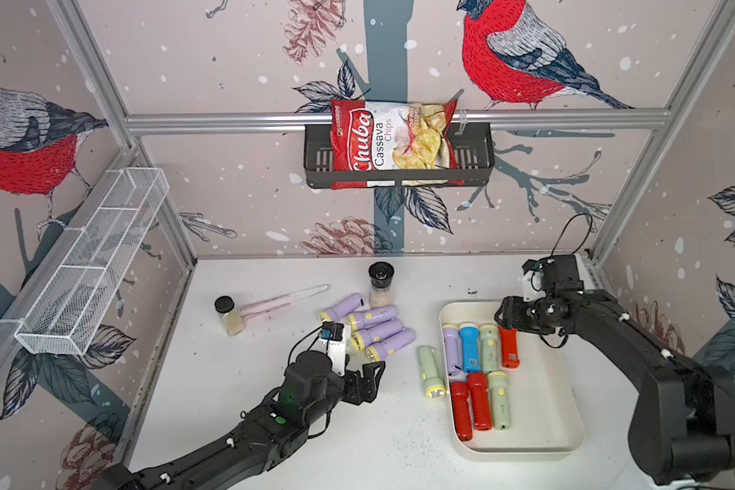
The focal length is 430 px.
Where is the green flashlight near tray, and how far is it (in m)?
(432, 370), 0.965 m
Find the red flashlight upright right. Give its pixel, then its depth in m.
(459, 392), 0.918 m
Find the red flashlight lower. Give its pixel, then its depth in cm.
(478, 381), 94.4 cm
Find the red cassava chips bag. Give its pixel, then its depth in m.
(365, 135), 0.886 m
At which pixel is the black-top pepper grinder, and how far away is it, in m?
(381, 273), 1.038 m
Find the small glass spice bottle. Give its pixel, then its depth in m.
(225, 305), 0.985 m
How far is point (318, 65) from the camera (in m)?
0.89
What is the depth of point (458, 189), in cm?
113.3
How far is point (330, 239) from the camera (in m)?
1.24
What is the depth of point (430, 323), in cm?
108.4
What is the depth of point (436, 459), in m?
0.87
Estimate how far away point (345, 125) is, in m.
0.88
